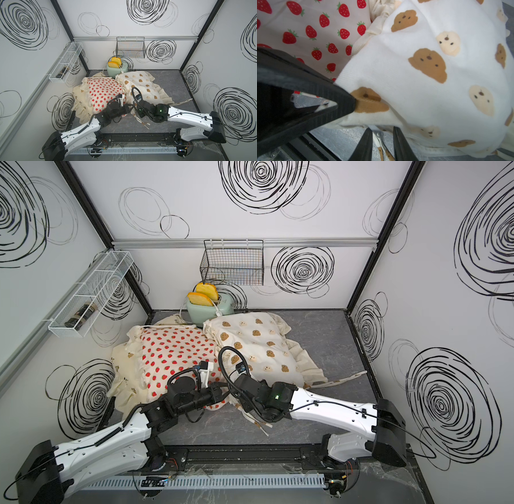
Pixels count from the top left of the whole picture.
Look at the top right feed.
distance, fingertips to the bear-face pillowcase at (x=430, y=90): 6.2 centimetres
